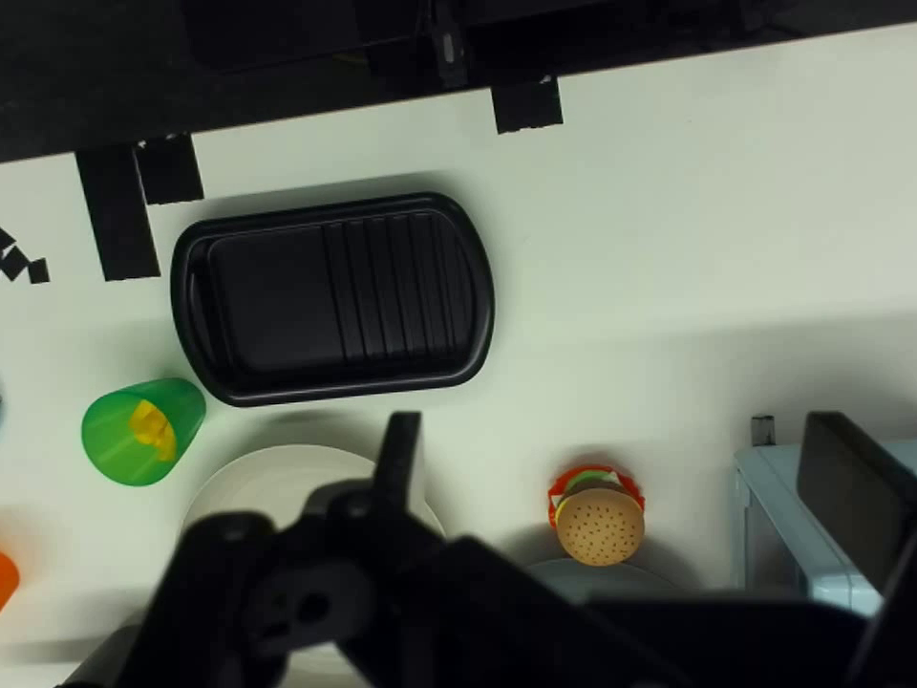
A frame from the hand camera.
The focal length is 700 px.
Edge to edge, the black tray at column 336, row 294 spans 5.9 in.
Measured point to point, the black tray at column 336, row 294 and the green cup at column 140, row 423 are 7.2 in apart.
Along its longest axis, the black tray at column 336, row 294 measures 10.0 in.
